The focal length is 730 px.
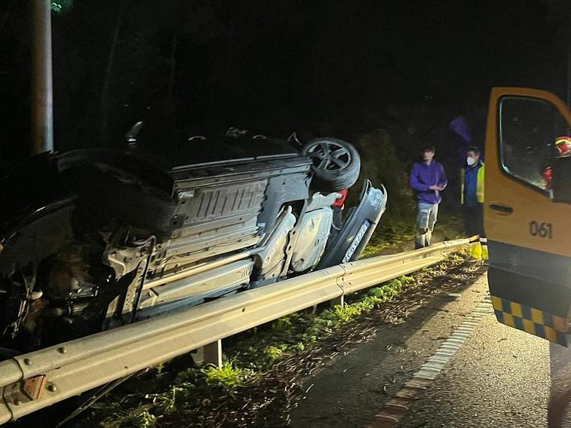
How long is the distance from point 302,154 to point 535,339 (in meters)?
2.49

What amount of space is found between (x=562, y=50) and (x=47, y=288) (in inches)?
1241

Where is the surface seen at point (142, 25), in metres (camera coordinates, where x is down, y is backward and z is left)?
(-5.52, -22.04, 4.16)

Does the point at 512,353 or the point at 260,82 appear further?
the point at 260,82

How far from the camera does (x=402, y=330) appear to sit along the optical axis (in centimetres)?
642

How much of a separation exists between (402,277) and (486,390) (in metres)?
3.96

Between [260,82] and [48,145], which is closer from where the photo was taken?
[48,145]

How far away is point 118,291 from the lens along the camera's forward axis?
4653mm

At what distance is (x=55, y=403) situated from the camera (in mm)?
3876

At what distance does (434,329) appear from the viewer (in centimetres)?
640

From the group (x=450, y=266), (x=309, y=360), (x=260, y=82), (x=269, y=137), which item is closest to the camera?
(x=309, y=360)

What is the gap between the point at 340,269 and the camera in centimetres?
674

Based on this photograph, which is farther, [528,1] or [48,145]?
[528,1]

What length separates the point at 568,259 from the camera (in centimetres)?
441

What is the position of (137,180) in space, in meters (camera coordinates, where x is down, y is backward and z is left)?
(-0.21, -4.62, 0.91)

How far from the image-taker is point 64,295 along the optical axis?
4447 millimetres

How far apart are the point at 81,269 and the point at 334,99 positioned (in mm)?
19609

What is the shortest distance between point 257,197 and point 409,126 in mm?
16748

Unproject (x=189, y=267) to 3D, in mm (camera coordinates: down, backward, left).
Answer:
(384, -5345, 687)

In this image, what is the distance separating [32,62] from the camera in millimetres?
6207

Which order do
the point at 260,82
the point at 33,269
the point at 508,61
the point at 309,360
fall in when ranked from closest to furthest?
the point at 33,269 → the point at 309,360 → the point at 260,82 → the point at 508,61

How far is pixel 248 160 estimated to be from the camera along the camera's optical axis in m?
5.43

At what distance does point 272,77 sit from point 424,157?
47.5ft
